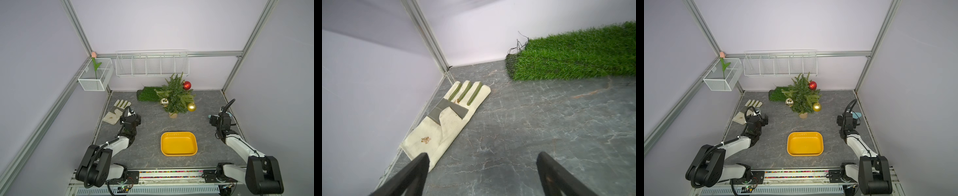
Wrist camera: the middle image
Is the gripper currently to the right of the cream glove at <451, 115>, so that it must move left?
Answer:
yes
How far is the cream glove at <451, 115> beyond where the jaws currently end, along the gripper axis (centimetres)? Roughly is fine. Tell me briefly.
Answer:
Estimated 19 cm.
